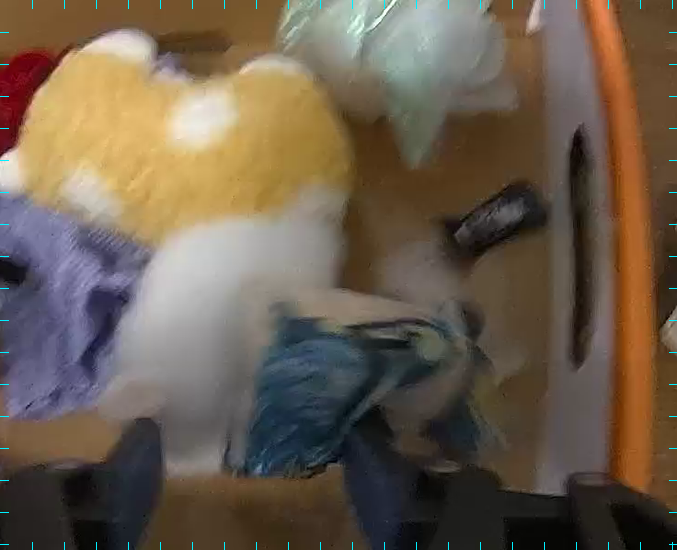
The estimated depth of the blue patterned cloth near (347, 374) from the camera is 0.145 m.
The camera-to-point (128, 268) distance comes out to 0.199 m.
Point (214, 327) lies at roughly 0.169 m from the camera.
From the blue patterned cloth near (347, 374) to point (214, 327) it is 0.041 m.
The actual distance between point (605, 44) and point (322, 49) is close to 0.085 m.
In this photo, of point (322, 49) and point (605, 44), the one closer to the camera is point (605, 44).
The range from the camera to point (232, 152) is 0.177 m.
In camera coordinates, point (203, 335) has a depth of 0.169 m.
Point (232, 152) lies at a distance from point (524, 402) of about 0.110 m.
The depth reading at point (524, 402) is 0.194 m.
